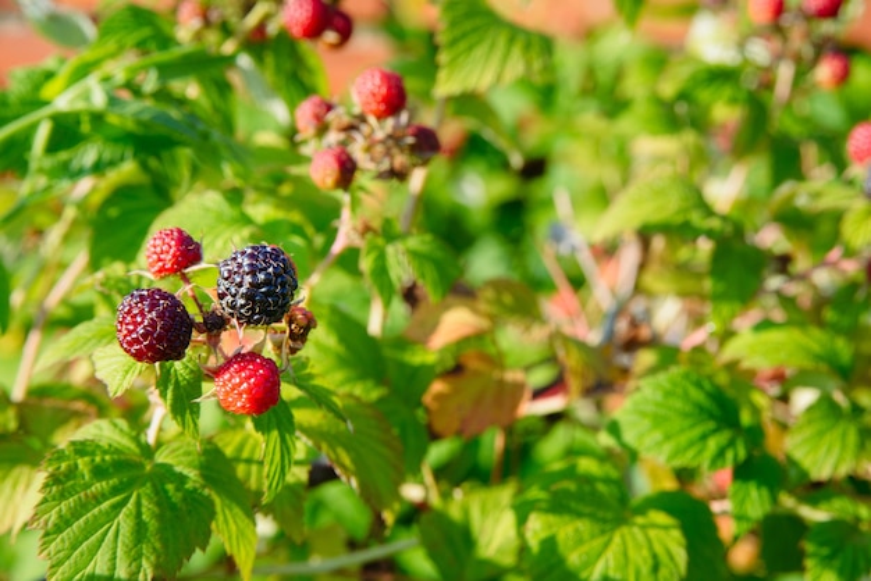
Query: How much is the width of the yellowing leaf at (x=476, y=396)? Use m. Answer in a sentence.
Result: To grasp the yellowing leaf at (x=476, y=396), the gripper must open about 0.023 m.
Query: Determine whether the berry cluster at (x=234, y=305) is narrower than 0.01 m. (yes/no)
Result: No.
Query: Not the length, the width: how wide is the red raspberry at (x=153, y=325)? Use m. Answer in a sentence.
Result: The red raspberry at (x=153, y=325) is approximately 0.013 m in width.
Query: Measure the width of the ripe black berry at (x=256, y=285) from the image. Use m. Answer in a sentence.
Result: The ripe black berry at (x=256, y=285) is roughly 0.014 m across.
Query: Estimate the distance that separates the berry cluster at (x=234, y=305) and the yellowing leaf at (x=476, y=396). Use m. Answer in a sentence.
Result: The straight-line distance between the berry cluster at (x=234, y=305) and the yellowing leaf at (x=476, y=396) is 0.107 m.
